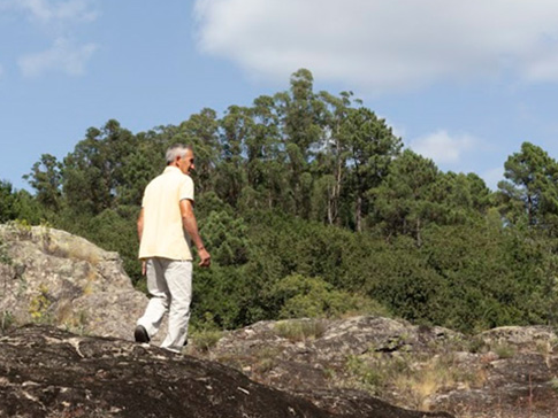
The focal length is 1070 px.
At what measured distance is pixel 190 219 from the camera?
8683 mm

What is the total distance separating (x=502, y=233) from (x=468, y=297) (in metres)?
17.4

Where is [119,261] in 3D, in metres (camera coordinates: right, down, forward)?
(-3.19, 1.04, 21.08)

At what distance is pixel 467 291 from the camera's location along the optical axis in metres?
32.9

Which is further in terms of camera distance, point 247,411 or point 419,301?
point 419,301

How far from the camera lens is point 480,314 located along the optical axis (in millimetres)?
31473

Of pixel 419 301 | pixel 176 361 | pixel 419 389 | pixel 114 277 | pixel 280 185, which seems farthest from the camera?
pixel 280 185

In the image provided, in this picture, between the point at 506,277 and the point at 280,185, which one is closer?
the point at 506,277

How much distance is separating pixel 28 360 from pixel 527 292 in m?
31.2

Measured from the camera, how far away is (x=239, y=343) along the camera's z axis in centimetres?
2077

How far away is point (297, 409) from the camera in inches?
237

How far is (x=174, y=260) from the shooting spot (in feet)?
29.2

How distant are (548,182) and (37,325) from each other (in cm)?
6442

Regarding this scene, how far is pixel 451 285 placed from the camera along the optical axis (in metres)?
33.5

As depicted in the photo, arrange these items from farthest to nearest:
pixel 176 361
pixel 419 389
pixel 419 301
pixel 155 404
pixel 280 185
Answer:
pixel 280 185 > pixel 419 301 > pixel 419 389 > pixel 176 361 > pixel 155 404

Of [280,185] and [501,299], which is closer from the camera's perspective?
[501,299]

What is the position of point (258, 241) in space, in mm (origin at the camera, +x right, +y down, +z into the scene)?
(-867, 1367, 44393)

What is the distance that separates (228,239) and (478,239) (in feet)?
36.0

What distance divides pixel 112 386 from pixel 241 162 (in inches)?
2838

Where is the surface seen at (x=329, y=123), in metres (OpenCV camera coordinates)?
(3.68, -6.26, 78.48)

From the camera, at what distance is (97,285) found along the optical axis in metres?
19.8

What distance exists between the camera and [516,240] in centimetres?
4386

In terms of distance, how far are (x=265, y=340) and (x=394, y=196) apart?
47.8 metres
